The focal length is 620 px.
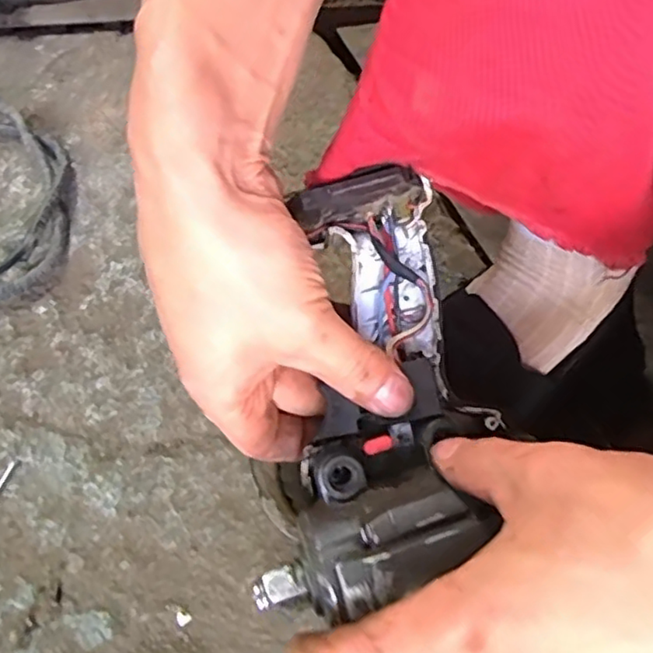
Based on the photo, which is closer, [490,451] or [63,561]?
[490,451]

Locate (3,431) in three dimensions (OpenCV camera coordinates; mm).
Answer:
(-184, 59, 354)

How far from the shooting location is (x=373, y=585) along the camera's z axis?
233 mm

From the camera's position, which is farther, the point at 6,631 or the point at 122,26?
the point at 122,26

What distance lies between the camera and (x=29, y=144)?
1.604 feet

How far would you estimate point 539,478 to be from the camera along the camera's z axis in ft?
0.648

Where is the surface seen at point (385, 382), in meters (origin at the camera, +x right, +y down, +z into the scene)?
(0.025, 0.024, 0.267)

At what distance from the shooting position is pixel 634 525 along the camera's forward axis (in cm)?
16.7

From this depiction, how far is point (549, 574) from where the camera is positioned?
173 millimetres

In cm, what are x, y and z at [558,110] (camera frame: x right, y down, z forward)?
(8.4, -7.8, 22.5)

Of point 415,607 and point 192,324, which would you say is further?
point 192,324

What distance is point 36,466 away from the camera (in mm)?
342

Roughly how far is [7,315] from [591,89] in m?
0.360

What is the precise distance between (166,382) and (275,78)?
203 millimetres

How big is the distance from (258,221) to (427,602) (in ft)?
0.465

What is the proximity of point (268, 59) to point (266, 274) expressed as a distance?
3.47 inches

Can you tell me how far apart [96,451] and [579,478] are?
10.38 inches

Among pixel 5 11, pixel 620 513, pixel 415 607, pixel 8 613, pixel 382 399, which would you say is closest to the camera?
pixel 620 513

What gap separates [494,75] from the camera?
0.212 meters

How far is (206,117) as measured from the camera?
0.724ft

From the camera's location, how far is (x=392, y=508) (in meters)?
0.246

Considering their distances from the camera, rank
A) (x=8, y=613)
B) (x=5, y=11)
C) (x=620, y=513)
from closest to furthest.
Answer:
(x=620, y=513)
(x=8, y=613)
(x=5, y=11)

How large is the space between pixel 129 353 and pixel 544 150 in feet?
0.891
